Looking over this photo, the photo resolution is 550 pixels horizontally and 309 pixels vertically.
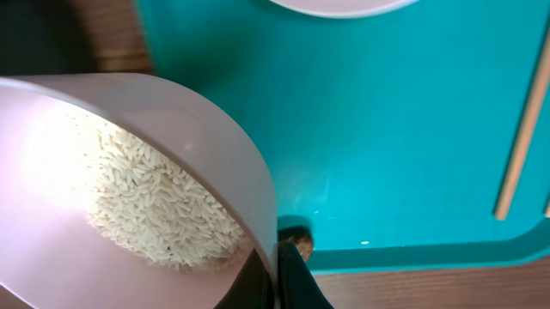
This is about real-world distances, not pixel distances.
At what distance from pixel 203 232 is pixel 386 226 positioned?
0.605 feet

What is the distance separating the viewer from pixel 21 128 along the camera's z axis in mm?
91

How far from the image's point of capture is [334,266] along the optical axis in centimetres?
25.3

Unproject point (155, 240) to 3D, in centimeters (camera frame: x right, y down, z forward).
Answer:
(-5.1, 3.6, 11.8)

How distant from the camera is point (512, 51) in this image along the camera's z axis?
0.569 feet

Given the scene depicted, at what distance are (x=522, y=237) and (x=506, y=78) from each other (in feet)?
0.49

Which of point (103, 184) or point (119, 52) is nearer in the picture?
point (103, 184)

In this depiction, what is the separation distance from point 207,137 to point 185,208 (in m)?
0.04

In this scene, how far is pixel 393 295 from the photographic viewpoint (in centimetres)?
28.8

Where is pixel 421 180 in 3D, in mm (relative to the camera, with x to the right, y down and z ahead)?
(115, 20, 220)

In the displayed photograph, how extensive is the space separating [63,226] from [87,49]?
0.429 ft

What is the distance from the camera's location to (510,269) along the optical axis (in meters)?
0.26

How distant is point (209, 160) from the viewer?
0.07m

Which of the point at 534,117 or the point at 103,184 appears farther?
the point at 534,117

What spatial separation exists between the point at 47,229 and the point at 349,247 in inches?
8.77

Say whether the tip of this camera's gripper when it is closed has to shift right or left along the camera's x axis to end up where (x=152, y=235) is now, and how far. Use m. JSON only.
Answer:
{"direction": "left", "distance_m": 0.051}

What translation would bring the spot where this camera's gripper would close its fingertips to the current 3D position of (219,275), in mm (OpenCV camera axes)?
(-23, 17, 22)

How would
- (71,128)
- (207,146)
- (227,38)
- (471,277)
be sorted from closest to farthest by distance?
1. (207,146)
2. (71,128)
3. (227,38)
4. (471,277)

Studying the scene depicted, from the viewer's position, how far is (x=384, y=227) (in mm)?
244

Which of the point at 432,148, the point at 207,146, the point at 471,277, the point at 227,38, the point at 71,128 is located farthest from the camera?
the point at 471,277

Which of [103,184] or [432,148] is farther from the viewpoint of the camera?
[432,148]

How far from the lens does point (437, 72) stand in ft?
0.60

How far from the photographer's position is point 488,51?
0.17 metres

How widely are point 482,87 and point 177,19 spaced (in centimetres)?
20.4

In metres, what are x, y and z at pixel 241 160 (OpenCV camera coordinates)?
(-0.011, 0.002, 0.087)

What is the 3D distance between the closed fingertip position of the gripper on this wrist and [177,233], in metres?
0.04

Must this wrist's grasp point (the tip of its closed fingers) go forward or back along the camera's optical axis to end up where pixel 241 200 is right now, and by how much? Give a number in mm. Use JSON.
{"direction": "back", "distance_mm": 23}
